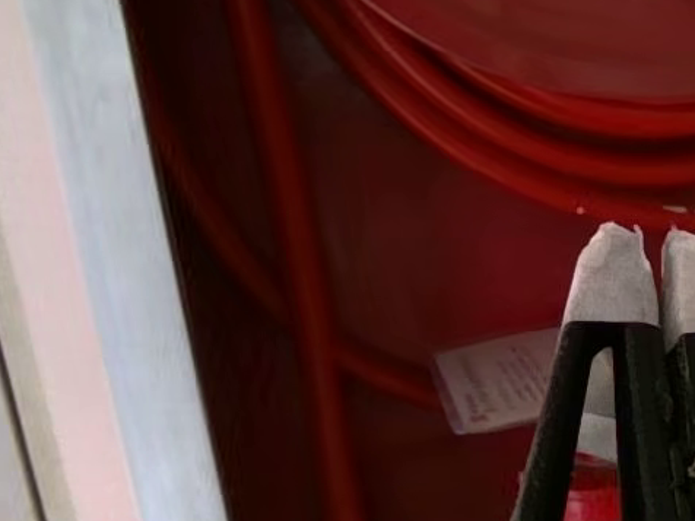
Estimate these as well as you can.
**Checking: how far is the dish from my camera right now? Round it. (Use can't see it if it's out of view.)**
can't see it

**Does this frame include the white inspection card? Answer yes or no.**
Yes.

